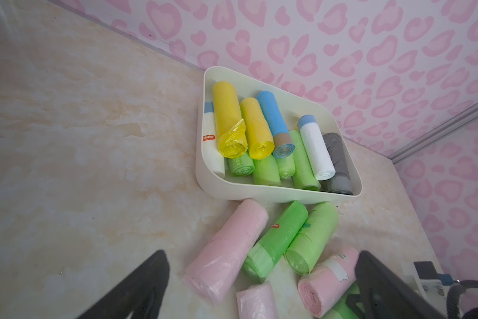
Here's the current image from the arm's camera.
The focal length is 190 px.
If the gripper slid straight sideways into the pale pink roll @ (211, 273), which side of the pale pink roll @ (211, 273), as the camera sees it, would take the hit, right or left?

right

If the pale pink roll @ (211, 273) were removed, would the number of items to the left of the gripper, from the camera's view, go down?

yes

After giving the photo a quarter turn to the left, is the gripper below or above the yellow roll @ (230, 122)?

above

